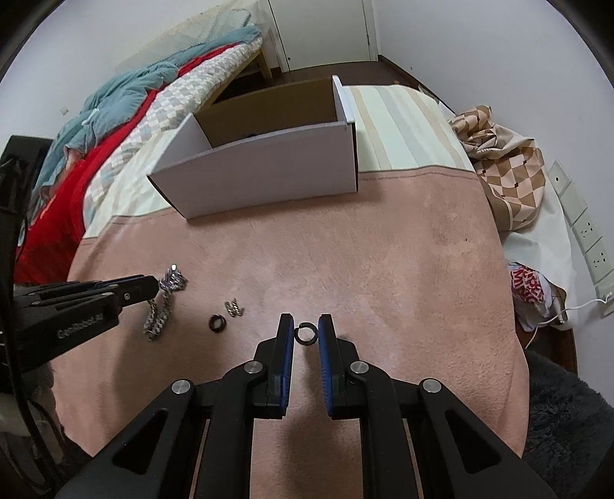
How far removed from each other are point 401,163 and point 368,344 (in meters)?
0.175

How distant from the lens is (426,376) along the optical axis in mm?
119

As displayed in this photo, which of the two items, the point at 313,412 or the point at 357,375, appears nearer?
the point at 357,375

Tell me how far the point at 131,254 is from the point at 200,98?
0.658 metres

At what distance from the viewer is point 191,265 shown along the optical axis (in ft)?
0.650

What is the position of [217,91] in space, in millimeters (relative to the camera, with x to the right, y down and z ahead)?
(-358, -684, 728)

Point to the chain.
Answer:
(161, 307)

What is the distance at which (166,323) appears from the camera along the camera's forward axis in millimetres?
173

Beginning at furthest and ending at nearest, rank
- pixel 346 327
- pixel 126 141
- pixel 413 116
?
pixel 126 141
pixel 413 116
pixel 346 327

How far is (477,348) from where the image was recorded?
0.386 feet

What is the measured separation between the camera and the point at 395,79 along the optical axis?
1.300 meters

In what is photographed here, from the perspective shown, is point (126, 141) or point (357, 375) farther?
point (126, 141)

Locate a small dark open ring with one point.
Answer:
[306, 332]

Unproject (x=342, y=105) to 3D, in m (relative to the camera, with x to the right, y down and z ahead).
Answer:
(0.029, -0.121, 0.154)

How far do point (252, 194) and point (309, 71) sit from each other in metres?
2.170

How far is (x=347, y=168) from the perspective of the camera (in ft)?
0.576

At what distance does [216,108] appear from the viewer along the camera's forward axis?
8.82 inches

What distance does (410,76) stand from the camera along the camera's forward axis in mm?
1166

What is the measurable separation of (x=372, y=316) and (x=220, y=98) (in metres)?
2.247
